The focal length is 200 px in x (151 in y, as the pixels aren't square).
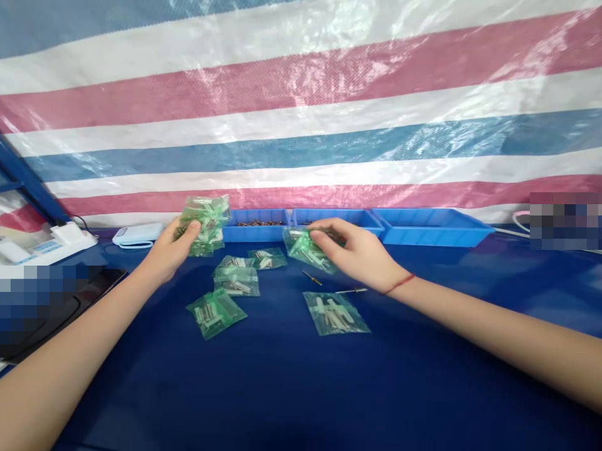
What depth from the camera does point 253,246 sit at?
375mm

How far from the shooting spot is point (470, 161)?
0.456 metres

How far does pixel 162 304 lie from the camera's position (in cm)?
24.0

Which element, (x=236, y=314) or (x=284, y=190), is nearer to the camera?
(x=236, y=314)

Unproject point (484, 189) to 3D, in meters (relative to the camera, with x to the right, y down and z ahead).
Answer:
(0.325, -0.089, 0.496)

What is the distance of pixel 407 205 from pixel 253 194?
1.043 ft

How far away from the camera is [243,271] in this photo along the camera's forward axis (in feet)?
0.982

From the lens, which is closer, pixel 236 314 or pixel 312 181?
pixel 236 314

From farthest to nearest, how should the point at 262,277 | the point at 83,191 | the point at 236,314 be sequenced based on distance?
the point at 83,191 > the point at 262,277 > the point at 236,314

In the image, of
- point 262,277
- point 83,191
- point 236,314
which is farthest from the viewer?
point 83,191

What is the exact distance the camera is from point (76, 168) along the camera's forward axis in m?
0.311

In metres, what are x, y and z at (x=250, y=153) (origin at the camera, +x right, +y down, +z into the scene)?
(-0.099, -0.191, 0.379)

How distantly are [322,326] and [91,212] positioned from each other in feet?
2.024

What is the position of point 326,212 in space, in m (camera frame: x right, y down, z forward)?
(0.047, -0.036, 0.457)

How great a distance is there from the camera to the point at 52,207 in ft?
1.065

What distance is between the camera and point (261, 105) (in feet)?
1.029

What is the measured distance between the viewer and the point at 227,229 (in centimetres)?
36.2

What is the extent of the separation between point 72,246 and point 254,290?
0.386 meters

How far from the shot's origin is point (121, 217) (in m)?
0.404

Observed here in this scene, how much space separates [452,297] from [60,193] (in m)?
0.724

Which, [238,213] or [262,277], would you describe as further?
[238,213]

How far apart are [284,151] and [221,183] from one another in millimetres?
163

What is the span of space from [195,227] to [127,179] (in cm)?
32.4
